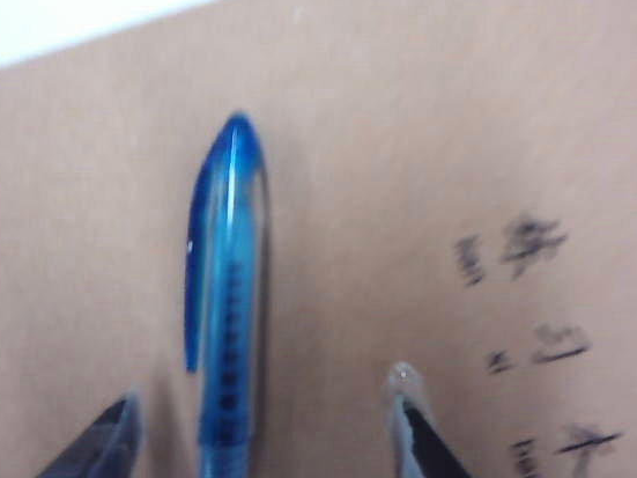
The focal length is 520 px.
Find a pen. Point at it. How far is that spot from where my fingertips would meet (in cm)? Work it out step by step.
Where the fingertips would meet: at (254, 403), depth ≈ 9.6 cm
Pen: at (229, 200), depth ≈ 11.3 cm
Ahead = object depth - fingertip depth = 11.3 - 9.6 = 1.7 cm
Right of the fingertips ≈ -0.7 cm
Down from the fingertips ≈ -3.7 cm
Straight-line distance = √(ahead² + right² + down²) = √(1.7² + (-0.7)² + (-3.7)²) = 4.1 cm
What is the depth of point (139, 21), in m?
0.128
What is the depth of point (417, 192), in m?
0.120
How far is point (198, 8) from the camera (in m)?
0.127
